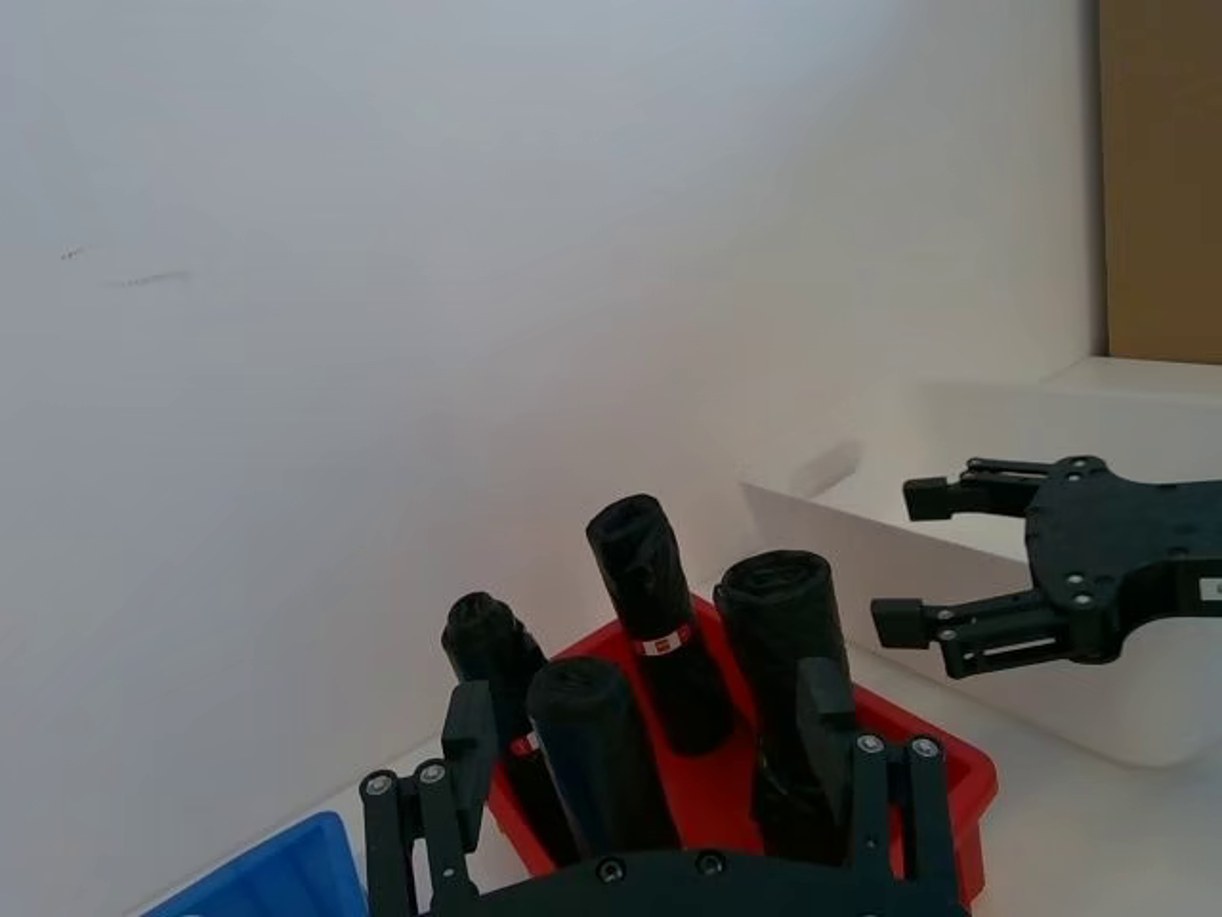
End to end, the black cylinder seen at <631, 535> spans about sixteen centimetres.
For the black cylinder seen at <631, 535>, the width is four centimetres.
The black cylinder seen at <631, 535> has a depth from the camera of thirty-nine centimetres.
